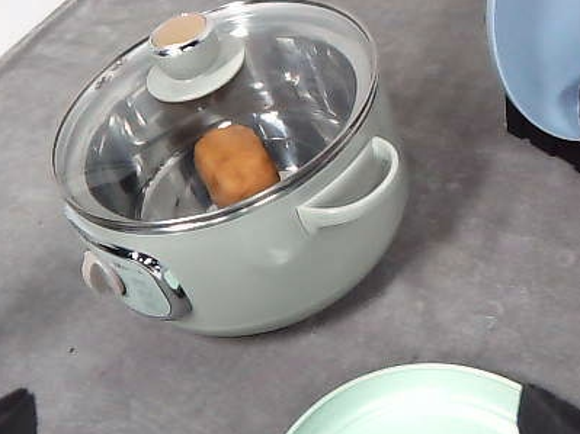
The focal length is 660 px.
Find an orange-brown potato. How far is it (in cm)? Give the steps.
Position in the image: (233, 164)
Edge pixels: (202, 177), (263, 146)
Apparent size = sqrt((263 - 202)^2 + (177 - 146)^2) = 68 px
Physical size ≈ 5.1 cm
Distance from the camera = focal length * physical size / apparent size = 660 * 5.1 / 68 = 49.5 cm
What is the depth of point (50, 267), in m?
0.61
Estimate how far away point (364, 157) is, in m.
0.41
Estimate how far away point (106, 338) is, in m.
0.53
